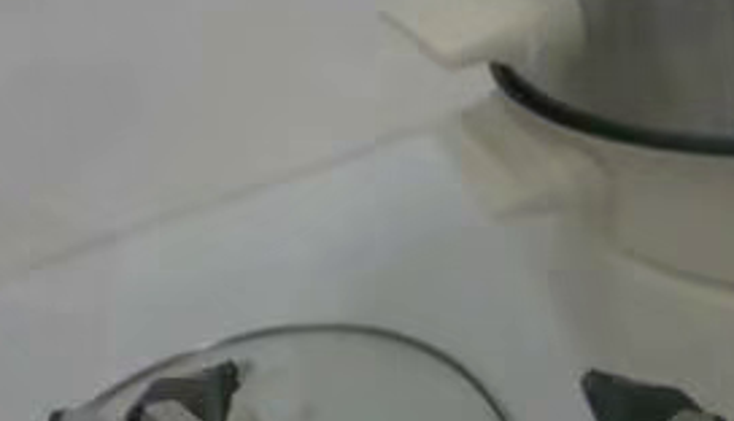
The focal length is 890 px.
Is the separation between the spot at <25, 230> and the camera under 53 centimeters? No
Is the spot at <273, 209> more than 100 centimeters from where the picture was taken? No
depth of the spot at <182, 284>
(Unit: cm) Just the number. 59.2
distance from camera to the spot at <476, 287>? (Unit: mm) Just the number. 498
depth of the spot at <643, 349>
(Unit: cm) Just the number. 35.4
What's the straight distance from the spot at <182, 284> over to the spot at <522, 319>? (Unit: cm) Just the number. 24.1
